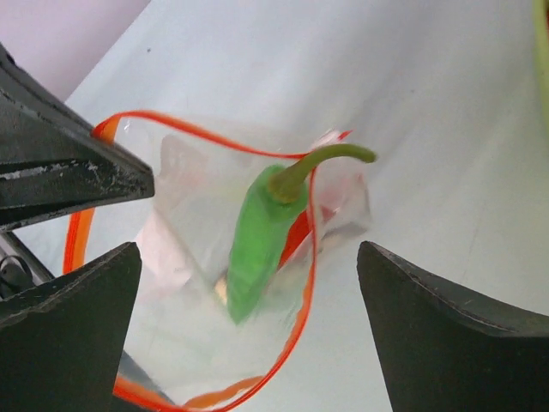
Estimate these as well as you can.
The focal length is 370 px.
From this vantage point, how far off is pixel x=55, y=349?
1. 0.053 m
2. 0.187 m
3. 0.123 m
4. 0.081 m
4
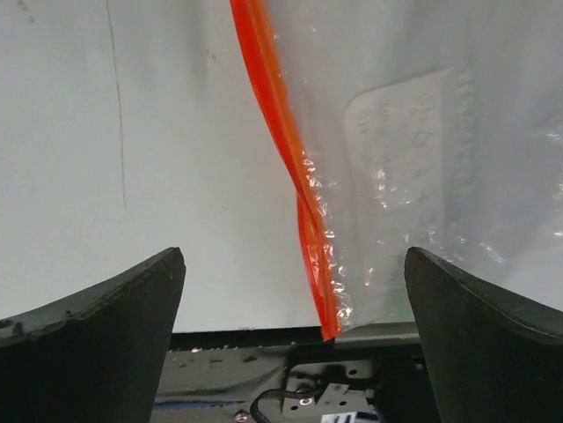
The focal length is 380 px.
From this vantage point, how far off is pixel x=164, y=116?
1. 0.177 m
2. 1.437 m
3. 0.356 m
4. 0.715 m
1
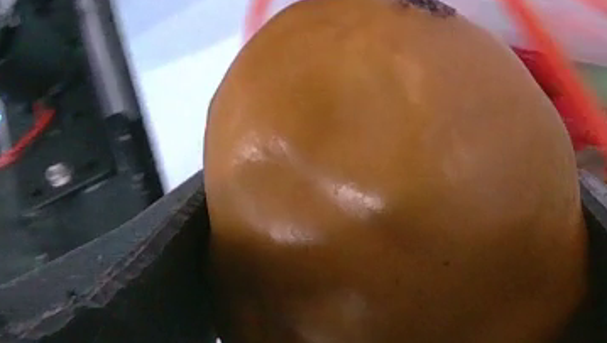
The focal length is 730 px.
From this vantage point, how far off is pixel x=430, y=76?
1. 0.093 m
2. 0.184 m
1
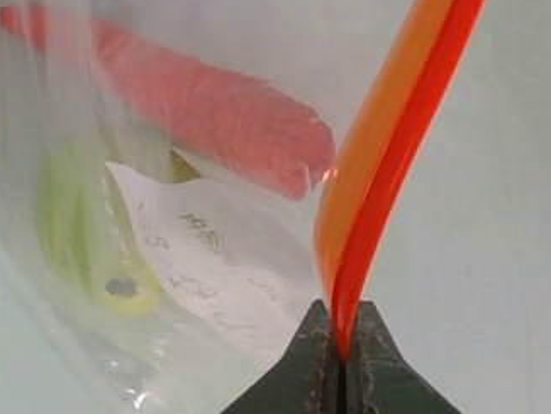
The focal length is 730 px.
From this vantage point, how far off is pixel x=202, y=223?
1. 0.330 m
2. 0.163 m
1
